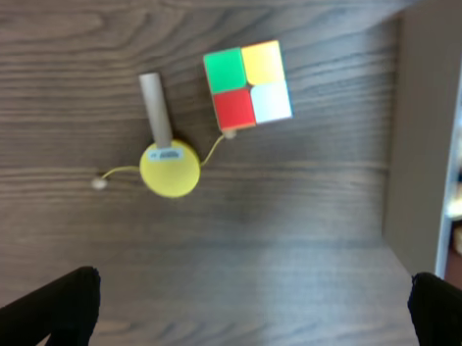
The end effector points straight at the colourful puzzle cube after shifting 0.01 metres to the left and 0.04 metres up.
